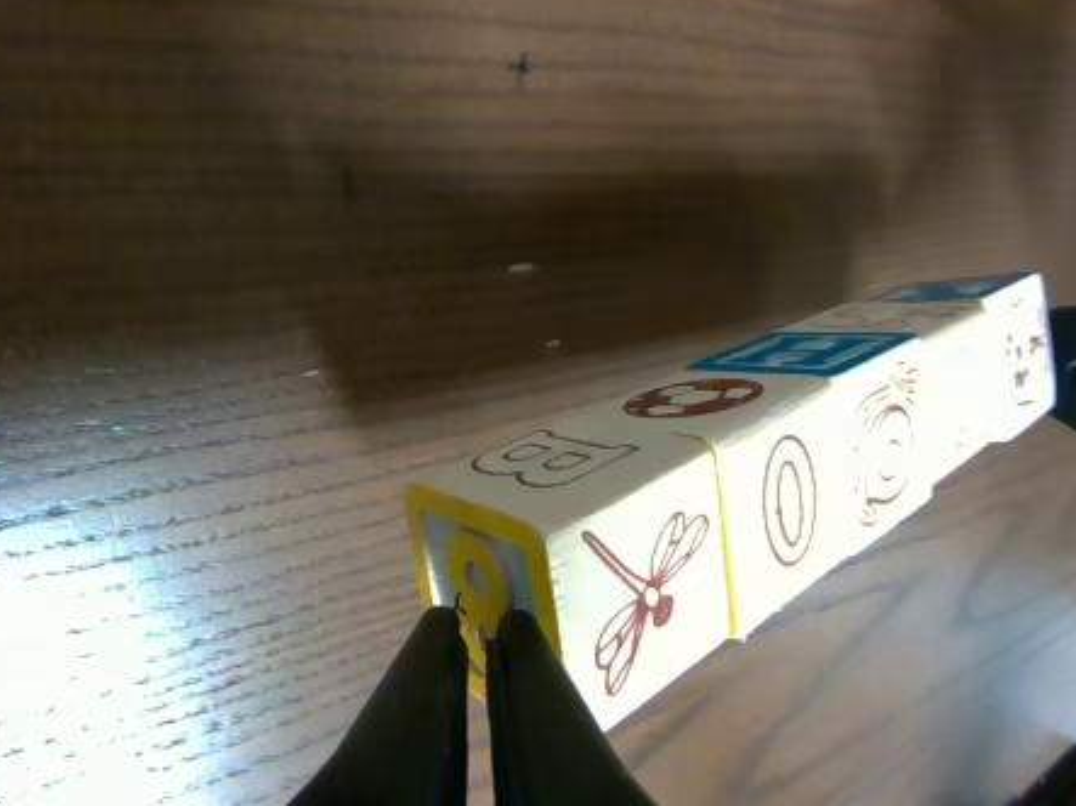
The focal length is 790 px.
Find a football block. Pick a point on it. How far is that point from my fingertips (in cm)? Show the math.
Where the fingertips would meet: pixel (470, 650), depth ≈ 9.5 cm
Football block: pixel (644, 523), depth ≈ 9.8 cm
Ahead = object depth - fingertip depth = 9.8 - 9.5 = 0.3 cm
Right of the fingertips ≈ 2.2 cm
Down from the fingertips ≈ -1.5 cm
Straight-line distance = sqrt(ahead^2 + right^2 + down^2) = sqrt(0.3^2 + 2.2^2 + (-1.5)^2) = 2.7 cm
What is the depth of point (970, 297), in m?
0.161
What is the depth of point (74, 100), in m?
0.102
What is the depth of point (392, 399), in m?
0.141
